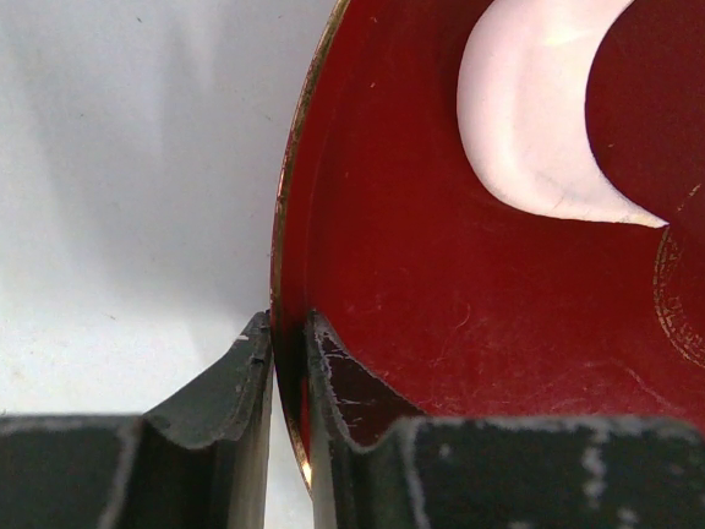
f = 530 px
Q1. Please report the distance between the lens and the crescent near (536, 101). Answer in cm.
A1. 13.6cm

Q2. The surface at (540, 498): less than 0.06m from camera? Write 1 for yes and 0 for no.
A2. 1

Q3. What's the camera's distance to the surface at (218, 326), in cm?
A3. 15.1cm

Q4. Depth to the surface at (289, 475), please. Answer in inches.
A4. 6.4in

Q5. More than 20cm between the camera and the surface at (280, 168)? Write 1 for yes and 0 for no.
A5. 0

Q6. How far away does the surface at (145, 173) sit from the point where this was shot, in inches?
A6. 5.5in

